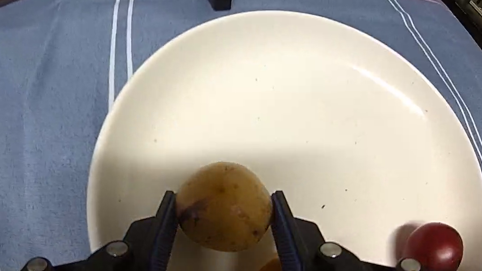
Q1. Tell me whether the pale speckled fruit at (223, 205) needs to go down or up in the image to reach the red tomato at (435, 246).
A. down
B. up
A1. A

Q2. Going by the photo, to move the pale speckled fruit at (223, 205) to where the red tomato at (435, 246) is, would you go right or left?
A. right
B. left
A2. A

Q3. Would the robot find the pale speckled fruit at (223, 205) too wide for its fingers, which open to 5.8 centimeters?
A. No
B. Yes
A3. A

